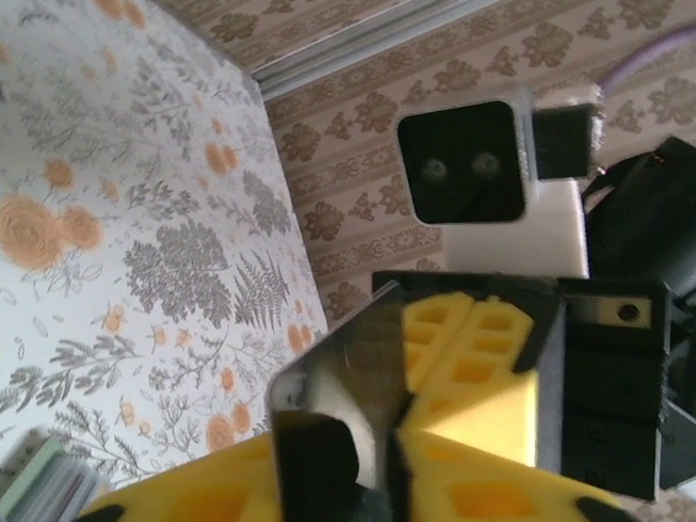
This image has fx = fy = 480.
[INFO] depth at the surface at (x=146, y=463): 32 cm
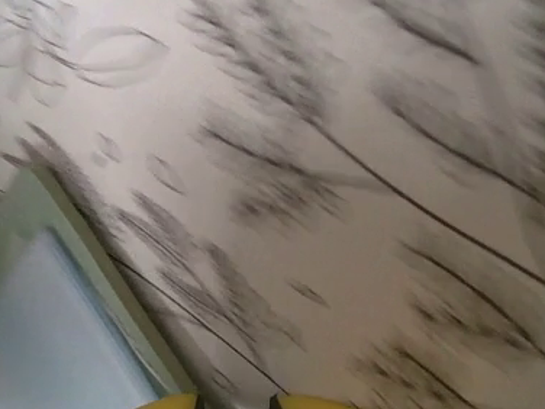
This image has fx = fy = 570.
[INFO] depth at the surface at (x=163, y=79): 9 cm
